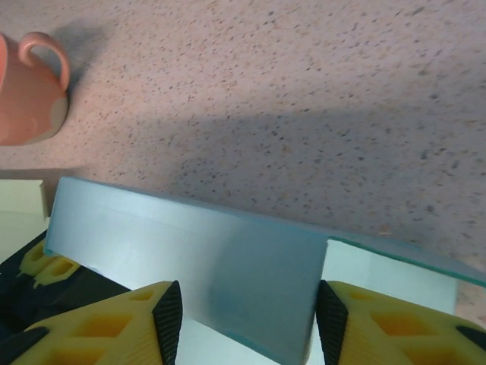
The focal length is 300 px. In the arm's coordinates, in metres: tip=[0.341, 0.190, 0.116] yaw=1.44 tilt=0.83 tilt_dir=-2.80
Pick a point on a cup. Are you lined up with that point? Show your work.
Cup: pixel (33, 93)
Spot straight below the gripper: (253, 295)
Error right in the picture ≈ -0.268 m
Error up in the picture ≈ 0.181 m
Picture right, in the arm's axes = (cos(yaw), sin(yaw)) = (cos(1.44), sin(1.44)) = (0.130, 0.991)
Picture up, in the arm's axes = (-sin(yaw), cos(yaw)) = (-0.991, 0.130)
Move = error right * picture right + error up * picture up = -0.268 * (0.130, 0.991) + 0.181 * (-0.991, 0.130) = (-0.214, -0.242) m
Target = tip + move = (0.341, 0.190) + (-0.214, -0.242) = (0.127, -0.052) m
Distance to move = sqrt((-0.214)^2 + (-0.242)^2) = 0.323 m
Lined up (within 0.02 m)? 0.323 >= 0.02, so no
